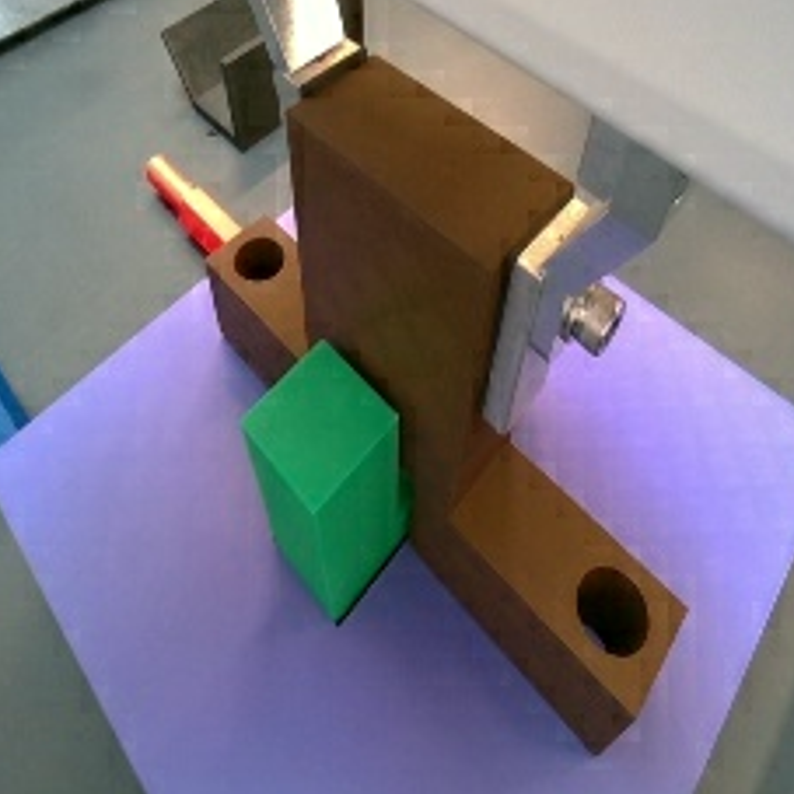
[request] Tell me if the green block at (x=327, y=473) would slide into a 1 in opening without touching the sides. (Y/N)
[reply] N
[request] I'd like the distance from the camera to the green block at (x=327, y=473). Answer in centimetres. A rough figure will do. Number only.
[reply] 14
